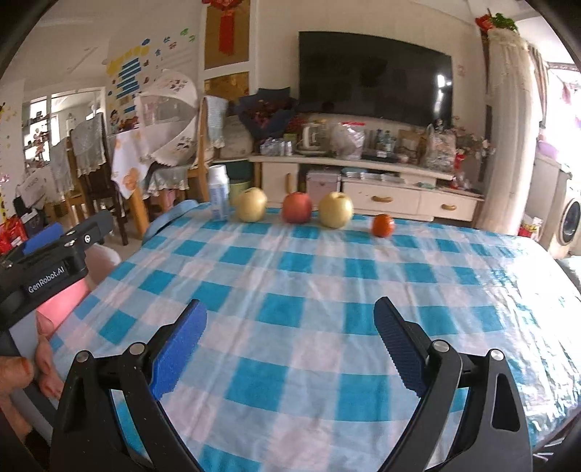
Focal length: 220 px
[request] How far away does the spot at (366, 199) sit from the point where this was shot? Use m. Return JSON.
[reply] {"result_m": 1.426}
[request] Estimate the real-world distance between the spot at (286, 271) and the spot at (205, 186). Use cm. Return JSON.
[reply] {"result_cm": 132.7}
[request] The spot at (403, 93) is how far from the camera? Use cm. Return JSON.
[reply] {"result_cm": 123.3}
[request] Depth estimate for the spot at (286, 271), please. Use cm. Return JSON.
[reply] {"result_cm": 36.3}
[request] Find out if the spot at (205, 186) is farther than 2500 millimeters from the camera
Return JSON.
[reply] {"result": false}
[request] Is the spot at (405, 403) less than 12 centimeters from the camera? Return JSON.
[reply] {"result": false}
